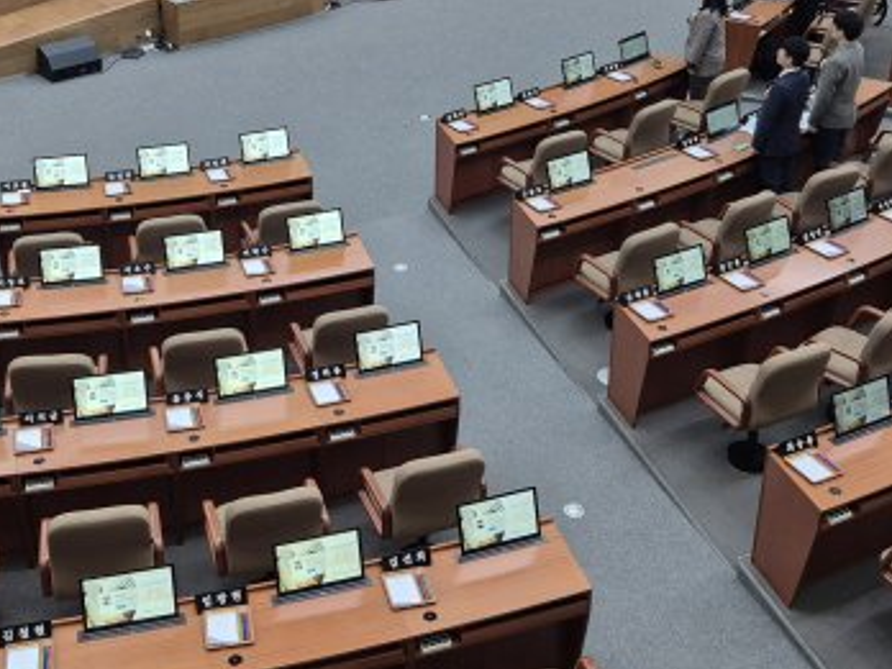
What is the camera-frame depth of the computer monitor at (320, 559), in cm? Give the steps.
Edge pixels: (275, 572), (362, 554)
Real size across the line of sight ≈ 37.5 cm
Apparent size = √((362 - 275)² + (572 - 554)²) = 89 px
Focal length ≈ 1310 px
Distance = focal length × real size / apparent size = 1310 × 37.5 / 89 = 552.0 cm
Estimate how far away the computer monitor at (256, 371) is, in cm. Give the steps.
Edge pixels: (216, 378), (287, 370)
Real size across the line of sight ≈ 37.6 cm
Apparent size = √((287 - 216)² + (378 - 370)²) = 71 px
Distance = focal length × real size / apparent size = 1310 × 37.6 / 71 = 693.7 cm
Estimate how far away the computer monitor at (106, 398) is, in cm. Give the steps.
Edge pixels: (73, 400), (148, 391)
Real size across the line of sight ≈ 37.9 cm
Apparent size = √((148 - 73)² + (400 - 391)²) = 76 px
Distance = focal length × real size / apparent size = 1310 × 37.9 / 76 = 653.3 cm
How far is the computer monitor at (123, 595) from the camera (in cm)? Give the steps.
Edge pixels: (82, 608), (176, 592)
Real size across the line of sight ≈ 39.1 cm
Apparent size = √((176 - 82)² + (608 - 592)²) = 95 px
Distance = focal length × real size / apparent size = 1310 × 39.1 / 95 = 539.2 cm
